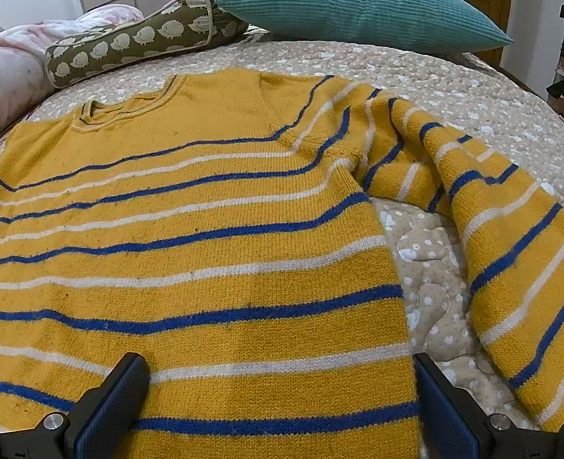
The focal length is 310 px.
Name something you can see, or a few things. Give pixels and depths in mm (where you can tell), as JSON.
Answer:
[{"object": "teal pillow", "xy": [361, 8]}, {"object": "bed", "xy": [505, 103], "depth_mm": 271}, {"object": "hedgehog-print bolster", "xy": [142, 41], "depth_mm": 413}, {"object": "yellow striped sweater", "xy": [192, 273], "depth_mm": 124}]

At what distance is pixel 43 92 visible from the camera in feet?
1.608

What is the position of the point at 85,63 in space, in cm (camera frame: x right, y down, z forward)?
(-37.0, -33.6, 43.8)

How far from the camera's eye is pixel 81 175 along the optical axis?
0.201 m

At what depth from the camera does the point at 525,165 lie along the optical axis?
0.611 feet

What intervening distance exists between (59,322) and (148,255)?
5.5 centimetres

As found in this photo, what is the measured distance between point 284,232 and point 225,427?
83mm

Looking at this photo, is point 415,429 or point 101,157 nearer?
point 415,429

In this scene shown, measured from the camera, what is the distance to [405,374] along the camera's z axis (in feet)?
0.286

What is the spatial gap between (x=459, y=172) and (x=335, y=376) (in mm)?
109

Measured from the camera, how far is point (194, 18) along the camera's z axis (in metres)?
0.390

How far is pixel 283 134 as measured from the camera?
0.190 metres

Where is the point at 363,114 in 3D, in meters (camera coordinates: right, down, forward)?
(0.058, -0.083, 0.203)

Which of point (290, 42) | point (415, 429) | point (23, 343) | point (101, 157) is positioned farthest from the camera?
point (290, 42)

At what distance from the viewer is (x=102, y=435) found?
0.199 ft

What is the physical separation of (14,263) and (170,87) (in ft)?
0.746

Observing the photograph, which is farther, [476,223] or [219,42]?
[219,42]

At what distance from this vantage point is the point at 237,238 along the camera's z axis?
135 mm
